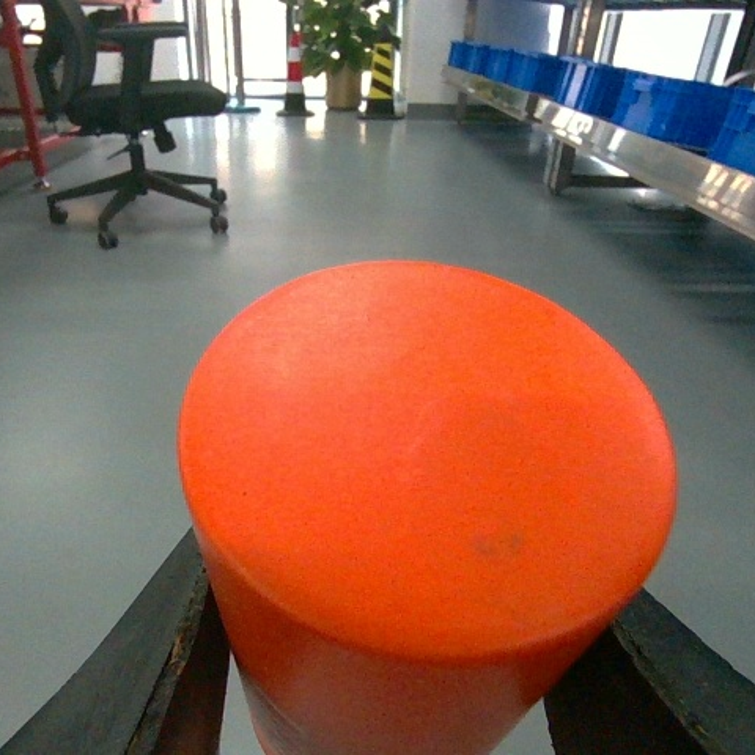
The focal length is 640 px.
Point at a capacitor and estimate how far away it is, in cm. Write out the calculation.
Position in the image: (430, 488)
Edge pixels: (189, 508), (675, 508)
Apparent size = 675 - 189 = 486 px
Real size ≈ 4.7 cm
Depth = focal length · real size / apparent size = 640 · 4.7 / 486 = 6.2 cm
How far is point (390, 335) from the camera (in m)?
0.065
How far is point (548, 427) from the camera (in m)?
0.062
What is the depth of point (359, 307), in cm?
6.8
